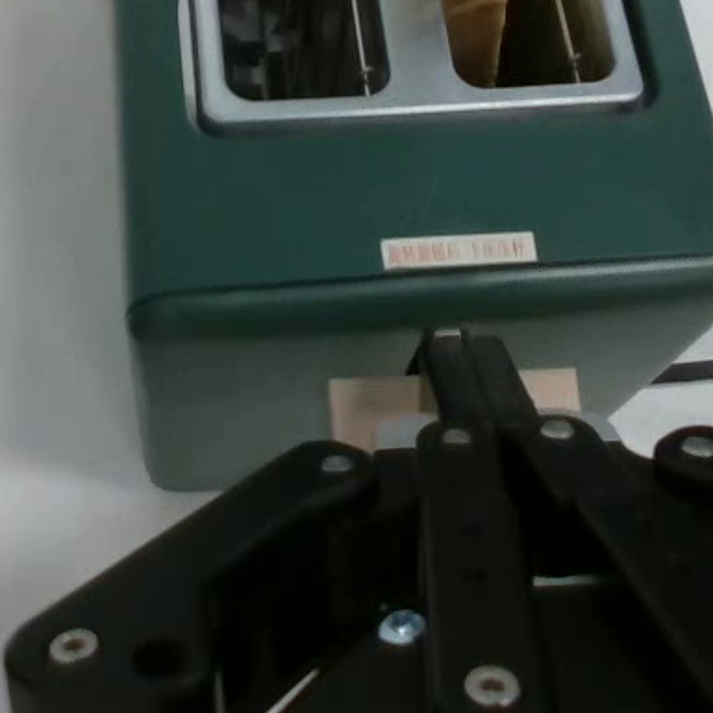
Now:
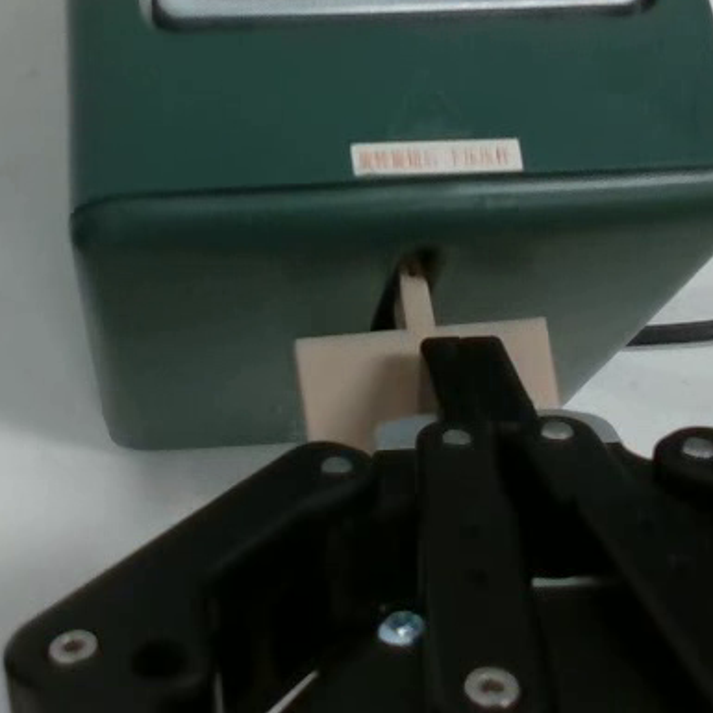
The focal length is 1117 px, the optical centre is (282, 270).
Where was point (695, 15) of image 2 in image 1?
[693, 109]
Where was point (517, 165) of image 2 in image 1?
[532, 256]
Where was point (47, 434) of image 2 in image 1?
[89, 477]
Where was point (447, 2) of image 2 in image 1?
[465, 103]
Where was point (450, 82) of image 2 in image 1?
[470, 178]
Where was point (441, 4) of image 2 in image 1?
[460, 105]
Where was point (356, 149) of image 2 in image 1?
[385, 243]
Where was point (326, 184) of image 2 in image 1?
[359, 277]
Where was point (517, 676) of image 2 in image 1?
on the gripper
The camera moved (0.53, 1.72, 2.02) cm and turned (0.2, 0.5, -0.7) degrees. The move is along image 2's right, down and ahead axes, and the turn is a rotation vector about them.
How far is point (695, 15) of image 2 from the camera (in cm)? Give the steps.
Same point in image 1: (693, 109)
Lens distortion: small
Without the rotation = (693, 109) rotated by (-0.2, -0.5, 0.7) degrees = (684, 118)
Shift in y = 118 - 15 = 103 px
Pixels from centre = 118 - 270 = -152 px
Depth = (focal length · move down - pixels from centre · move ahead) / shift = (1117 · 1.72 - (-152) · 2.02) / 103 = (1921.24 - (-307.04)) / 103 = 2228.28 / 103 = 21.6 cm
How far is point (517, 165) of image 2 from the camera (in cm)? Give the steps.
Same point in image 1: (532, 256)
Lens distortion: small
Without the rotation = (532, 256) rotated by (-0.2, -0.5, 0.7) degrees = (522, 263)
Shift in y = 263 - 165 = 98 px
Pixels from centre = 263 - 270 = -7 px
Depth = (focal length · move down - pixels from centre · move ahead) / shift = (1117 · 1.72 - (-7) · 2.02) / 98 = (1921.24 - (-14.14)) / 98 = 1935.38 / 98 = 19.7 cm
